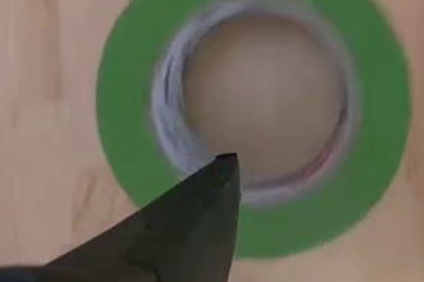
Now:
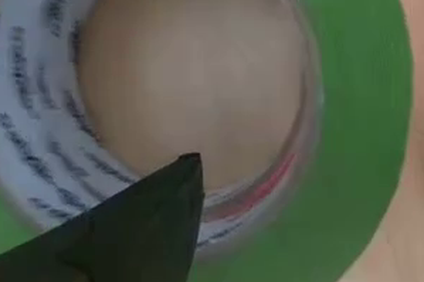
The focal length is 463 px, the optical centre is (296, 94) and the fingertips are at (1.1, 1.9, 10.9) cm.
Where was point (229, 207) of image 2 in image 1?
[288, 178]
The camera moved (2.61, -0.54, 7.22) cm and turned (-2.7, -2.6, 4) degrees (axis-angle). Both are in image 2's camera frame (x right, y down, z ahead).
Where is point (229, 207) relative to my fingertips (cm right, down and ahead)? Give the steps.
In image 1: (288, 178)
Lens distortion: small
Without the rotation = (288, 178) rotated by (2.7, 2.6, -4) degrees = (314, 155)
Parallax in x = 314 − 229 = 85 px
Pixels from centre = 314 − 296 = 18 px
Depth = (focal length × move right − pixels from centre × move ahead) ÷ parallax = (463 × 2.61 − 18 × 7.22) ÷ 85 = (1208.43 − 129.96) ÷ 85 = 1078.47 ÷ 85 = 12.7 cm
Right of the camera = (x − centre x) × depth ÷ focal length = (229 − 296) × 12.7 ÷ 463 = -1.8 cm
Down from the camera = (y − centre y) × depth ÷ focal length = (207 − 94) × 12.7 ÷ 463 = 3.1 cm
From the fingertips = (right, down, depth) − fingertips = (-1.8, 3.1, 12.7) − (1.1, 1.9, 10.9) = (-2.9, 1.2, 1.8) cm
Between the fingers? no
